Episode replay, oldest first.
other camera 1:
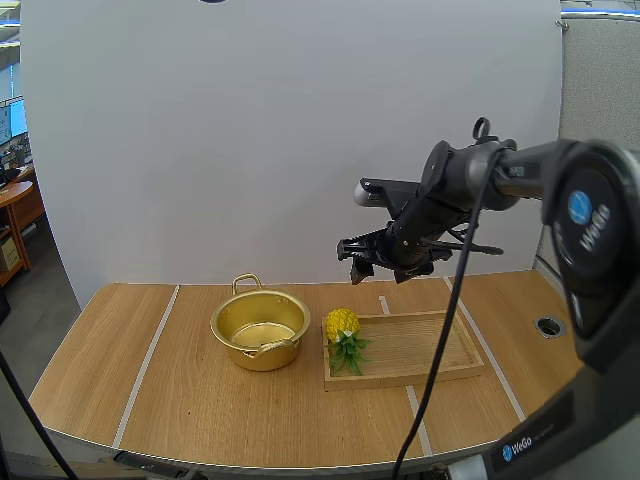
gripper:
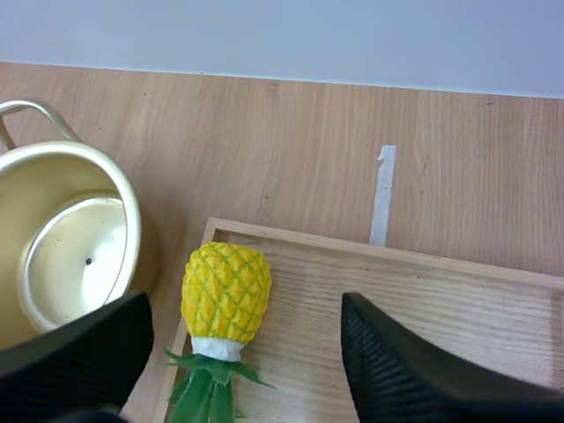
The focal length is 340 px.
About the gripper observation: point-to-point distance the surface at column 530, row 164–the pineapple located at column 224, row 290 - 9.8 inches
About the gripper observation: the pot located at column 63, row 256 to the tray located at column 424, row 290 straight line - 11.7 inches
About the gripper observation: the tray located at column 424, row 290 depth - 9.5 inches
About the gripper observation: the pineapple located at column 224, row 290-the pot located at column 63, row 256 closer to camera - The pineapple
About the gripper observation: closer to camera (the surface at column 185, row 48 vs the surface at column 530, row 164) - The surface at column 530, row 164
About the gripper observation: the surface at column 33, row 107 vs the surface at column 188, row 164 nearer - The surface at column 33, row 107
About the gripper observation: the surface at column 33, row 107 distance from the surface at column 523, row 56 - 14.0 inches
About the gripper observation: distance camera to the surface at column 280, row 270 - 10.2 inches
